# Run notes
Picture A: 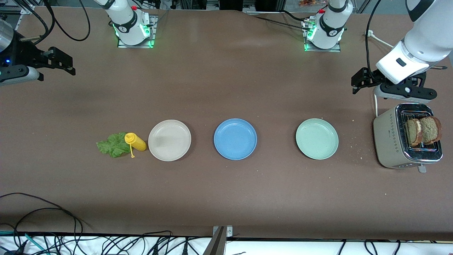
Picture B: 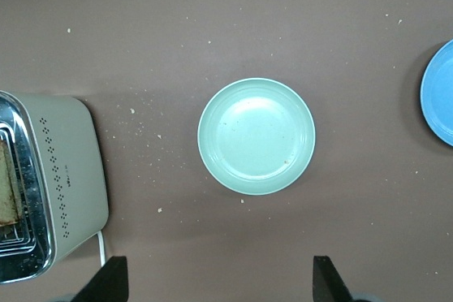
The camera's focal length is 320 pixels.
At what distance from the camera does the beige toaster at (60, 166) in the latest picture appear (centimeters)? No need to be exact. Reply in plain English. Maybe 43 cm.
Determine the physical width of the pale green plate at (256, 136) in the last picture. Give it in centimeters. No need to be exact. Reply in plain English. Maybe 20 cm.
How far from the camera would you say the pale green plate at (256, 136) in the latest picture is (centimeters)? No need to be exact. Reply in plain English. That's 54 cm.
